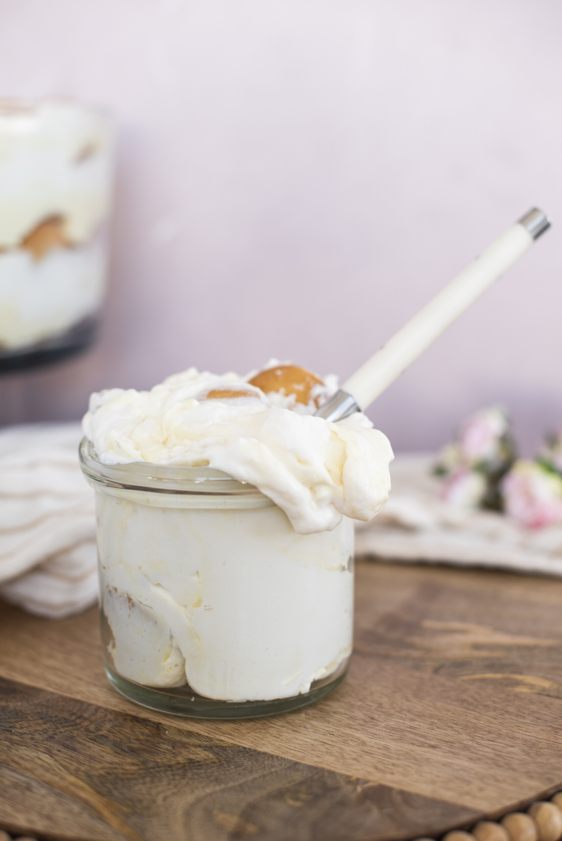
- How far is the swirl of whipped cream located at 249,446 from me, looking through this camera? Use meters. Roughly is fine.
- roughly 0.32 m
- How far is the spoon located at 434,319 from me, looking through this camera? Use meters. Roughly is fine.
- roughly 0.38 m
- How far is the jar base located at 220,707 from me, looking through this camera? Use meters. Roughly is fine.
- roughly 0.35 m
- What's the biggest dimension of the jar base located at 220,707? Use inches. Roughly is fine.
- roughly 3 in
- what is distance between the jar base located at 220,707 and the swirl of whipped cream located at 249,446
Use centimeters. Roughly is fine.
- roughly 9 cm
